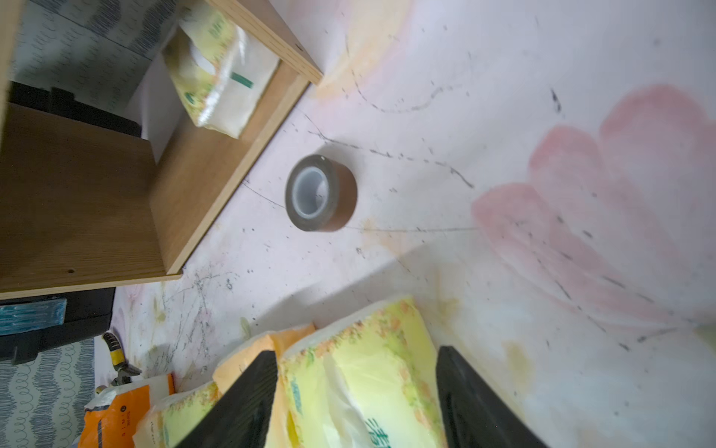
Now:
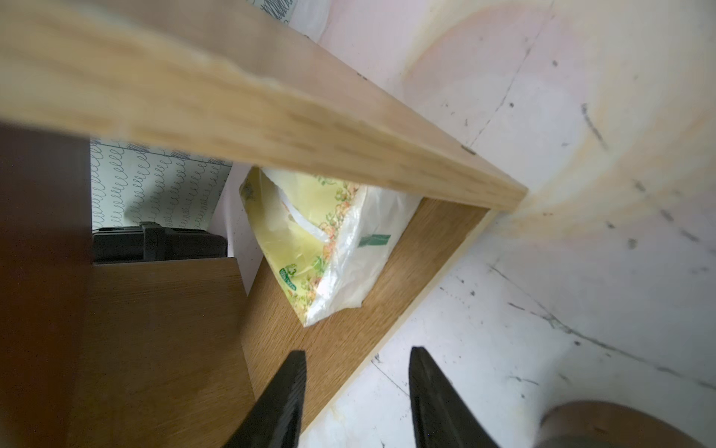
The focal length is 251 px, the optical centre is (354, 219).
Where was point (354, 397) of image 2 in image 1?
[231, 210]
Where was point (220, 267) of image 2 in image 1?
[133, 143]
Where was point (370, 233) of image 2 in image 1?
[239, 73]
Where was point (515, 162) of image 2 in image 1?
[322, 61]
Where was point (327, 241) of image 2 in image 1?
[214, 73]
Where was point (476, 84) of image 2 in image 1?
[316, 18]
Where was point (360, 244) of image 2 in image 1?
[233, 77]
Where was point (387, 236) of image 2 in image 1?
[251, 83]
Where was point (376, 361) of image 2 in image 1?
[247, 182]
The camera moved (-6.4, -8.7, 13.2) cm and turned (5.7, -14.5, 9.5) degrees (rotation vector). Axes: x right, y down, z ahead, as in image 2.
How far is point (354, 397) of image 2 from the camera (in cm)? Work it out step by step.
Match in image 1: (231, 210)
Lens distortion: small, but non-square pixels can throw off triangulation
Depth by eye ≈ 18.9 cm
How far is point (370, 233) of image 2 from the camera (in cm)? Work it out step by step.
Match in image 1: (239, 73)
Lens distortion: small, but non-square pixels can throw off triangulation
Depth by eye ≈ 11.2 cm
